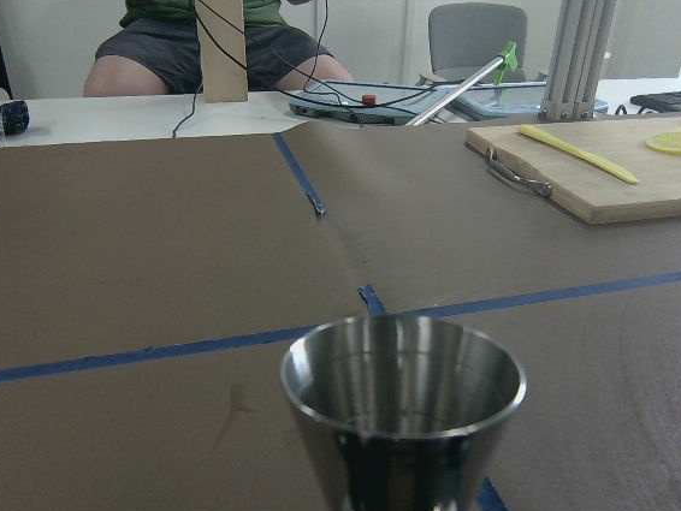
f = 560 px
camera range to the spot at column 179, row 304 ... 14 in
point-to-point distance the spot at column 375, row 475–the spot at column 466, row 381 ... 2 in
the spot at column 497, row 410 → the spot at column 656, row 482 length ... 4 in
